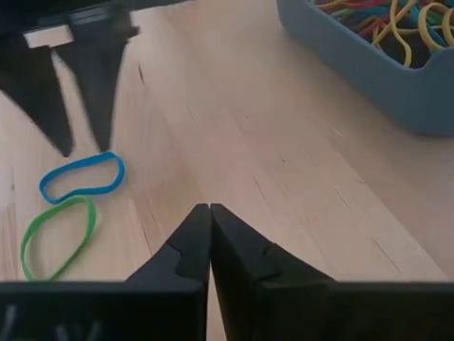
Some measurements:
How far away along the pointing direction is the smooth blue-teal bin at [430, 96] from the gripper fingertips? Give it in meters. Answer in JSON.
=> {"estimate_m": 0.069}
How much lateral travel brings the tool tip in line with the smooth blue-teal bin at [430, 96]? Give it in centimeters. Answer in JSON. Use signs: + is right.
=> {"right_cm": 12.0}
